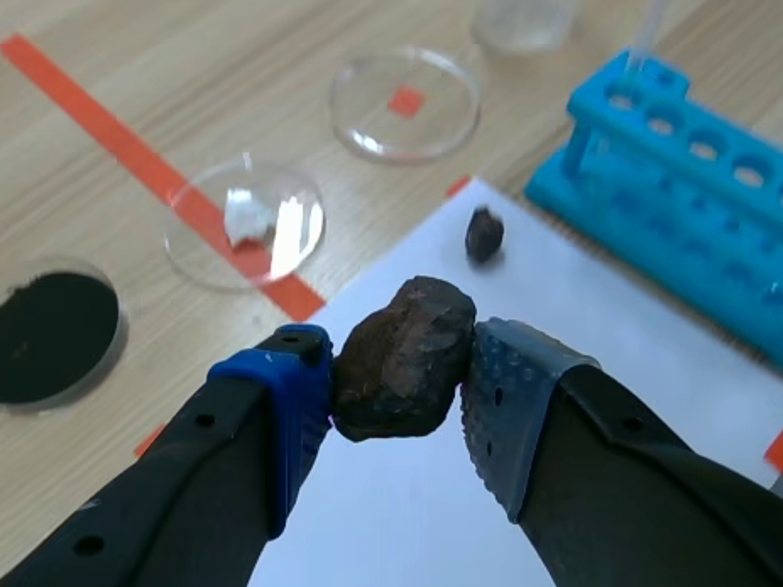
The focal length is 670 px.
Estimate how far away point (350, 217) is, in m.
0.373
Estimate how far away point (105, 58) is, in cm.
44.8
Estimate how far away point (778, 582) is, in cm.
6.9
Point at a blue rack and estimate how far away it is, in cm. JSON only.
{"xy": [726, 244], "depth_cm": 33.0}
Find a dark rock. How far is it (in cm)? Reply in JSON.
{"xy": [486, 232], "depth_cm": 33.9}
